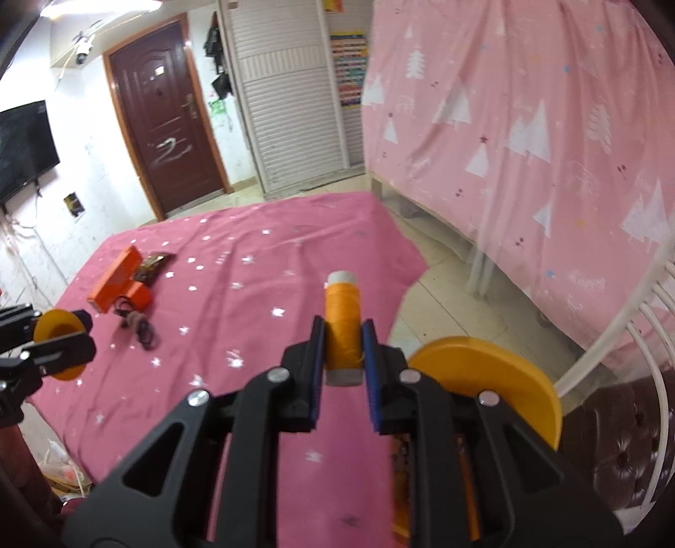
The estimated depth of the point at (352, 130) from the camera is 201.0 cm.
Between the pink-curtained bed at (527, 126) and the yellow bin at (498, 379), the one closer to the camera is the yellow bin.
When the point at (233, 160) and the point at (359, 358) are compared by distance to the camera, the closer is the point at (359, 358).
